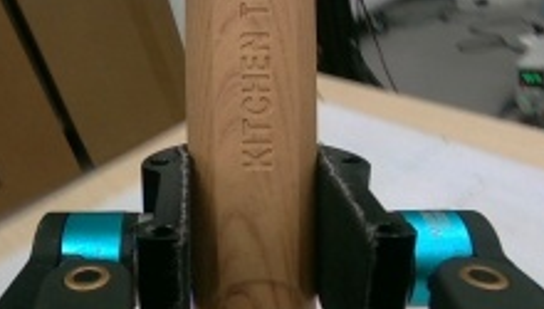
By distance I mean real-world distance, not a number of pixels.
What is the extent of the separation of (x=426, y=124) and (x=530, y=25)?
1.924m

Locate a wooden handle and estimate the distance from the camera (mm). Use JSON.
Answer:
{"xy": [253, 110], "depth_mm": 92}

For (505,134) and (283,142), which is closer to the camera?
(283,142)

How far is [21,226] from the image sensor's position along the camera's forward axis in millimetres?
537

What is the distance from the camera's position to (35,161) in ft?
6.451

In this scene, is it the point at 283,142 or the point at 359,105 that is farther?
the point at 359,105

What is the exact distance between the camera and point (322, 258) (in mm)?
92

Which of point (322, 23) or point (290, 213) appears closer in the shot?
point (290, 213)

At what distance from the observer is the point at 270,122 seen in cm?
9.2

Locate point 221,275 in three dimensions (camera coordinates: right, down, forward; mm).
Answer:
(-9, 21, 90)

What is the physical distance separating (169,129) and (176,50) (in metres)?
0.330

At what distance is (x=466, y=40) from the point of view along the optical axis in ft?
7.301

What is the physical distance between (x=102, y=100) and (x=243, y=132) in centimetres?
207.4

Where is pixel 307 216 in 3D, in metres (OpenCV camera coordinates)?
(0.006, 0.011, 0.093)

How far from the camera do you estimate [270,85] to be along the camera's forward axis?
92mm

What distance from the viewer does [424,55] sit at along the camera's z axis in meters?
2.201

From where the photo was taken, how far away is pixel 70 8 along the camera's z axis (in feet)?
6.171
